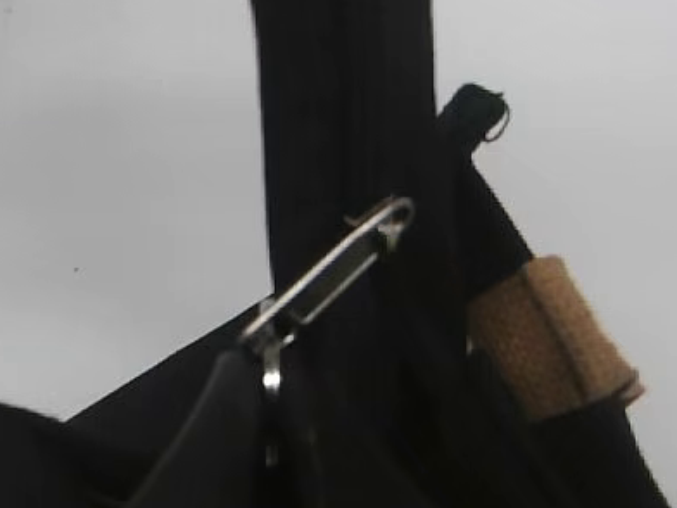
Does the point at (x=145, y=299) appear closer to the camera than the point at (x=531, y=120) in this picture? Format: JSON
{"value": true}

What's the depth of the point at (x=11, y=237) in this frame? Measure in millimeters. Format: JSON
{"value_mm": 311}

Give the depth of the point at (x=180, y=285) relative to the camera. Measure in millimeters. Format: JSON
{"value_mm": 321}

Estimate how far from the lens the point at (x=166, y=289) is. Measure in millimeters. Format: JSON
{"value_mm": 319}

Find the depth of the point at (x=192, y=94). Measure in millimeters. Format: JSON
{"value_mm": 360}

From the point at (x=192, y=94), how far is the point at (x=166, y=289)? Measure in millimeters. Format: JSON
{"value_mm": 92}

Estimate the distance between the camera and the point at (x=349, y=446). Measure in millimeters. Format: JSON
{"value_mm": 92}

